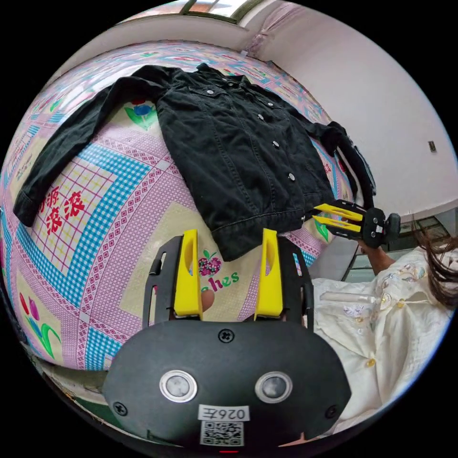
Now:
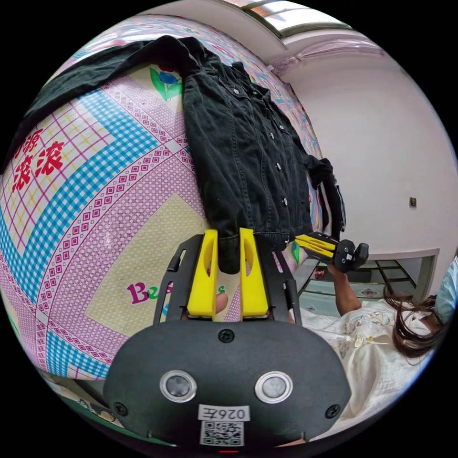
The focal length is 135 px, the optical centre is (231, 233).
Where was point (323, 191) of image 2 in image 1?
[342, 156]
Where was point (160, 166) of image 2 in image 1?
[156, 184]
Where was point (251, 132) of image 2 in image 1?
[233, 124]
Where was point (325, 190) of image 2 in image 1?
[344, 154]
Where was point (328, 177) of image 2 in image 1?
[343, 140]
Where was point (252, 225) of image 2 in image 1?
[255, 208]
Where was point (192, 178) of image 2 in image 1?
[184, 185]
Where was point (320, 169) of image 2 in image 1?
[329, 133]
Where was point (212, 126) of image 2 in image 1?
[191, 134]
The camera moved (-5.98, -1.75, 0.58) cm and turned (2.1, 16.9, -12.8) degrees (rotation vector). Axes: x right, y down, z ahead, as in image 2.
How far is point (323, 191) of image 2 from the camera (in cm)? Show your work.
Match in image 1: (342, 156)
Lens distortion: too large to triangulate
Depth by eye ≈ 79.1 cm
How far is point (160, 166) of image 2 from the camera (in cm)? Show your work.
Match in image 1: (156, 184)
Lens distortion: too large to triangulate
Depth by eye ≈ 14.5 cm
